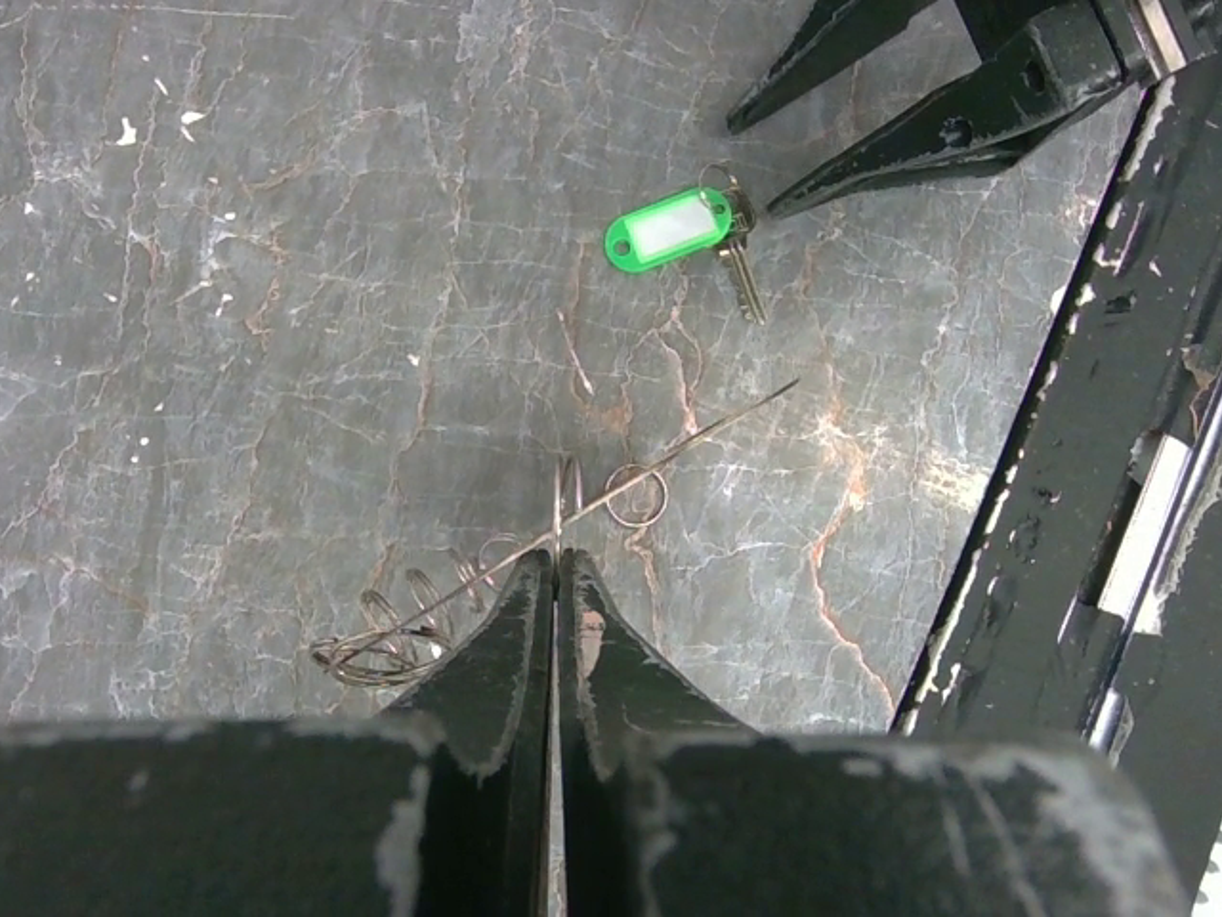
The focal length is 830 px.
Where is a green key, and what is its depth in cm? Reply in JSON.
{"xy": [674, 228], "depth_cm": 30.3}
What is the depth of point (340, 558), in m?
0.298
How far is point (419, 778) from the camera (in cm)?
3.4
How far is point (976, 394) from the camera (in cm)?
30.4
